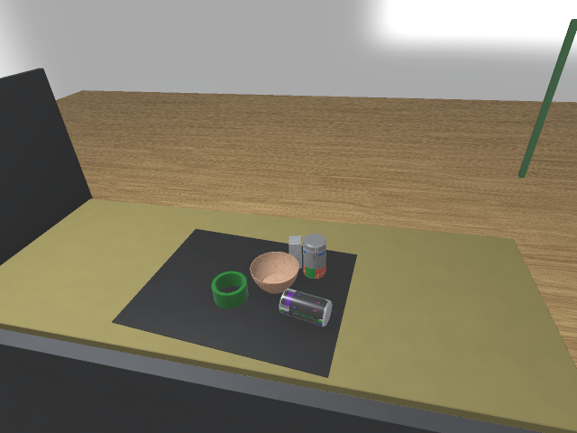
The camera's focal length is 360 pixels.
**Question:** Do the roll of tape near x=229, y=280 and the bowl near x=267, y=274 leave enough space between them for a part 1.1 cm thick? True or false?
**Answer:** true

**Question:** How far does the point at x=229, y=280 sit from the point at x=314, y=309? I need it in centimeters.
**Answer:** approx. 27.8 cm

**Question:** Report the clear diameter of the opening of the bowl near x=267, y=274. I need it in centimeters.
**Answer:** approx. 13.3 cm

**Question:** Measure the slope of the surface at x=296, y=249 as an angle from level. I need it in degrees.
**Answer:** approx. 90 degrees

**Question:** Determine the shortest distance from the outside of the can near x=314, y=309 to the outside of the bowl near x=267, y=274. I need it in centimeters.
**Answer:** approx. 1.5 cm

